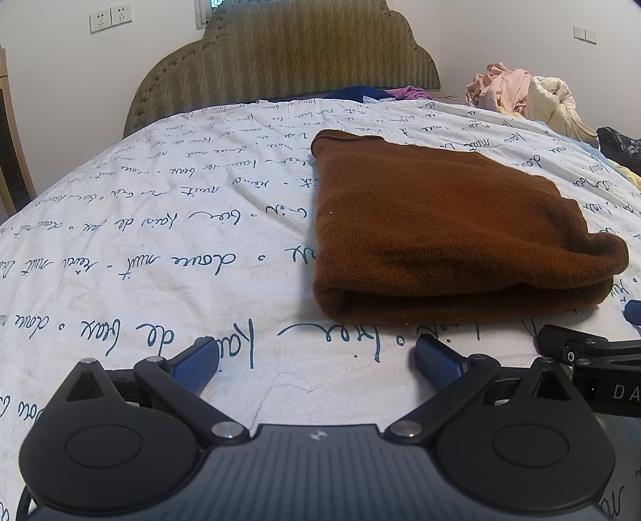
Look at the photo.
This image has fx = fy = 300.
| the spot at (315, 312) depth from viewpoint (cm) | 16.0 |
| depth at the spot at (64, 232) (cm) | 23.3 |
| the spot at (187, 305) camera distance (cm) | 16.5 |
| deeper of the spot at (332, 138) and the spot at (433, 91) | spot at (433, 91) |
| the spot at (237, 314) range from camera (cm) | 16.1 |
